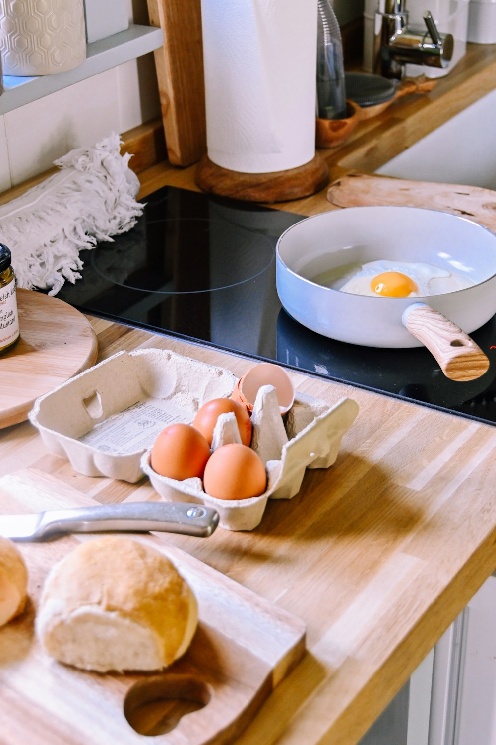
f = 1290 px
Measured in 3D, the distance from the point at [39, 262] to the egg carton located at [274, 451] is 37.7 cm.
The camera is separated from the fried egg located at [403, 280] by 108.0 cm.
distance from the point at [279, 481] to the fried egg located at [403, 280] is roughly 28.3 cm
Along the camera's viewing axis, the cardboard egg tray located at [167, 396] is 100.1 cm out.
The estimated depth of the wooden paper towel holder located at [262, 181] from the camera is 136.0 cm.
